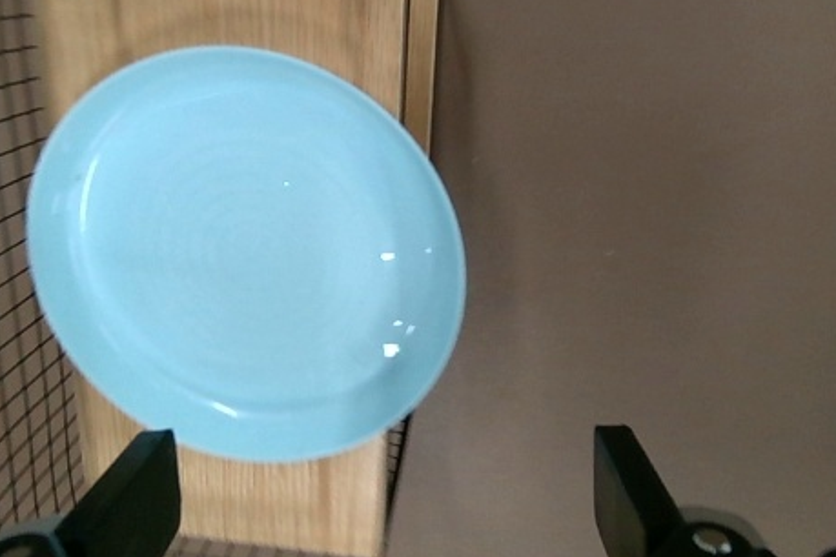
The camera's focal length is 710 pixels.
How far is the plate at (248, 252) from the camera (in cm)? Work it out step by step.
True size ≈ 17.9 cm
Edge pixels: (30, 254), (463, 254)
Apparent size = 463 − 30 = 433 px
Depth = focal length × true size / apparent size = 710 × 17.9 / 433 = 29.4 cm
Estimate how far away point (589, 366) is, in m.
0.497
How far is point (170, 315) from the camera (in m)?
0.302
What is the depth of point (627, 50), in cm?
42.7
